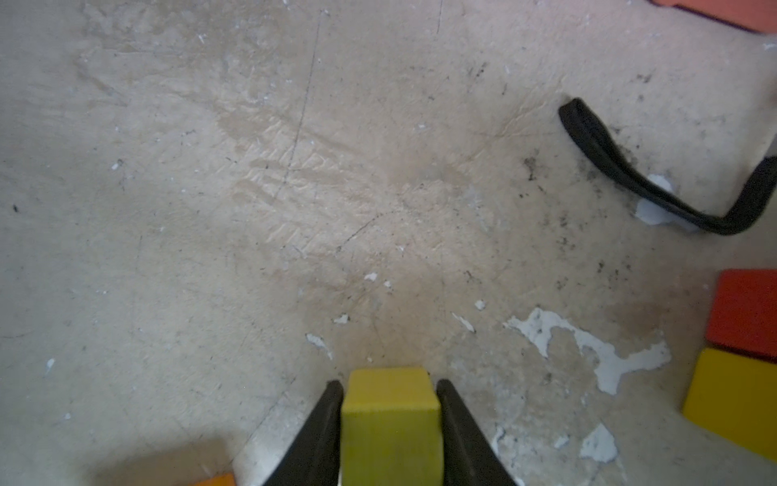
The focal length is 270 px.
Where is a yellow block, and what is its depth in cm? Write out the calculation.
Position in the image: (389, 412)
Opposite edges: (341, 426), (440, 426)
Size in the image = 440 - 341 = 99 px
Actual size ≈ 2.8 cm
Depth = focal length × actual size / size in the image = 270 × 2.8 / 99 = 7.6 cm
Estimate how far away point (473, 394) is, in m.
0.110
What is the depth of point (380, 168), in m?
0.116
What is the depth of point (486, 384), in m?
0.111
